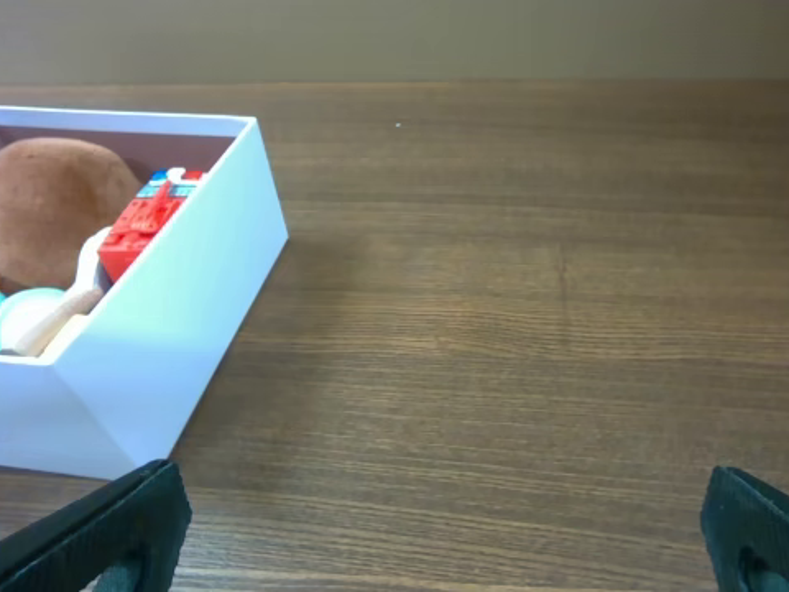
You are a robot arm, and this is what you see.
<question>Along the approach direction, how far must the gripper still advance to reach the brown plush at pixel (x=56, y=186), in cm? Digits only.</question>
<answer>21.6</answer>
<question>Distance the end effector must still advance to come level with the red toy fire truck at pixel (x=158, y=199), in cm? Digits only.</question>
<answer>21.7</answer>
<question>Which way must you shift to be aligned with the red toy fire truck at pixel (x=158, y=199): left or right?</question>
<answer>left</answer>
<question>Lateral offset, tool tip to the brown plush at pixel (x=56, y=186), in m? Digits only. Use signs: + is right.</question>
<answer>-0.215</answer>
